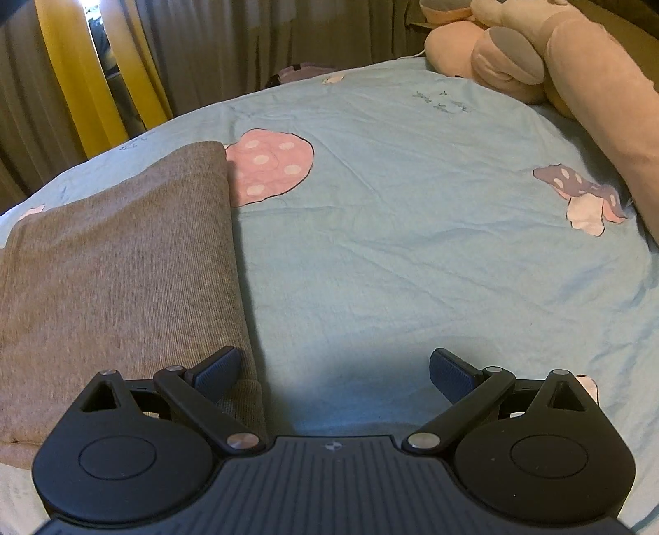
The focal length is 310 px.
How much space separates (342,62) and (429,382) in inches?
50.78

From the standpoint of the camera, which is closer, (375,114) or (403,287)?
(403,287)

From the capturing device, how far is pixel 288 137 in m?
0.308

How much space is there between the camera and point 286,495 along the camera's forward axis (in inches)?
1.66

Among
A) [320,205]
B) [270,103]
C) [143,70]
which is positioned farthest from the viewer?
[143,70]

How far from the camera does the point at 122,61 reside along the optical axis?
2.055 ft

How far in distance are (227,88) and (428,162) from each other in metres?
1.011

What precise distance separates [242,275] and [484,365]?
0.554 ft

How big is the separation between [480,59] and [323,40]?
91.9 centimetres

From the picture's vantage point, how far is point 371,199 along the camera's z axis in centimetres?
24.7

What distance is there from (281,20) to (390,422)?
1264 mm

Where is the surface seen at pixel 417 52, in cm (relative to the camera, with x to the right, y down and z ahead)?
(34.4, -95.1, 99.3)

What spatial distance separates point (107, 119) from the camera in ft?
2.497

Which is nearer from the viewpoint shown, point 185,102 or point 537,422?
point 537,422

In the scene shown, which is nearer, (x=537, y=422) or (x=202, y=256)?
(x=537, y=422)

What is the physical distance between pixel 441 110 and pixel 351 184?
0.201 meters

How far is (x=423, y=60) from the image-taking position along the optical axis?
0.511 m

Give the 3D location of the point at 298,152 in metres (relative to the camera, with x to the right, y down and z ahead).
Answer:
(-0.037, -0.127, 0.289)

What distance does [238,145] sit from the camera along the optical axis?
1.006 ft

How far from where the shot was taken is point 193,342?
15.6 centimetres

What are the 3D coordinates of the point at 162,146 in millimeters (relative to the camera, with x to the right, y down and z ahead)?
(-238, -184, 347)

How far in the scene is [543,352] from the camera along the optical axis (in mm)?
162

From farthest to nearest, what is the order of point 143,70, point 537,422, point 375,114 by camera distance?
point 143,70
point 375,114
point 537,422
